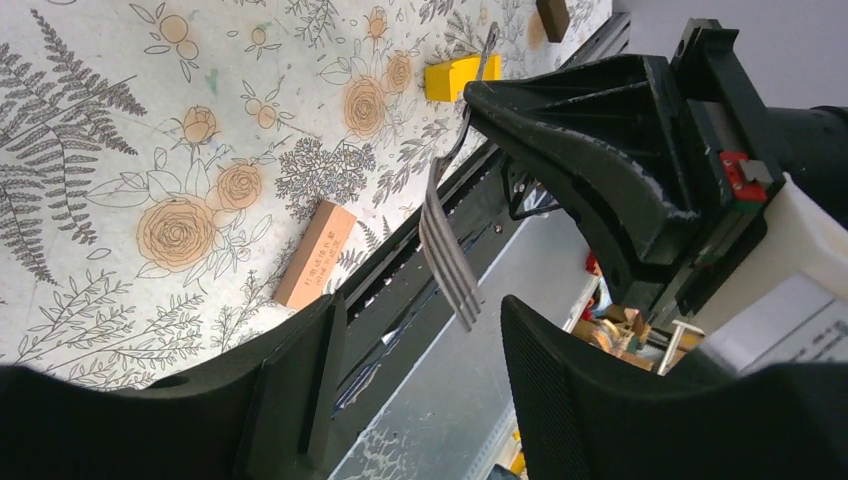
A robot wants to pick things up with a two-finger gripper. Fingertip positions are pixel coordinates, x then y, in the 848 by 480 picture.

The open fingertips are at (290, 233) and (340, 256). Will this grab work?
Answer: Yes

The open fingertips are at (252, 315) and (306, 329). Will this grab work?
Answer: No

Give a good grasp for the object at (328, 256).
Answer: [[278, 228], [351, 257]]

